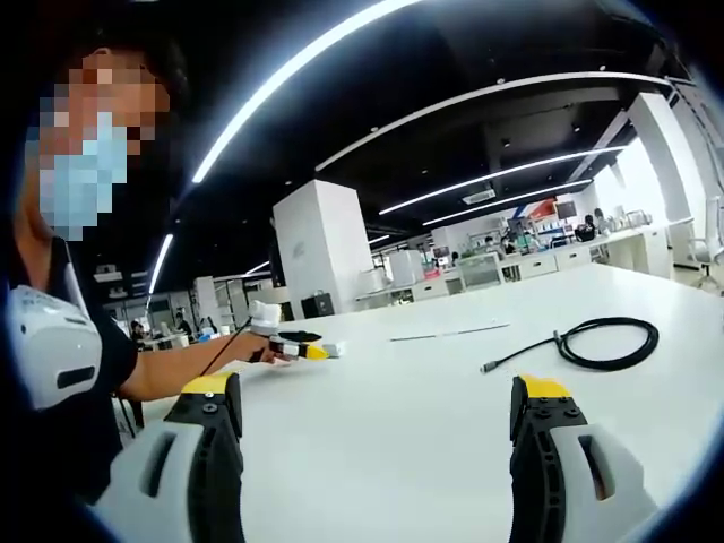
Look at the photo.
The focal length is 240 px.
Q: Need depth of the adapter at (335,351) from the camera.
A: Approximately 54.1 centimeters
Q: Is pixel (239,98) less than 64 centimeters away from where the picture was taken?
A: No
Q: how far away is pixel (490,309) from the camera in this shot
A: Approximately 60.2 centimeters
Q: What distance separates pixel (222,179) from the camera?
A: Approximately 263.3 centimeters
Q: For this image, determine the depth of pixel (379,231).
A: Approximately 497.7 centimeters
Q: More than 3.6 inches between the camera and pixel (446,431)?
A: Yes
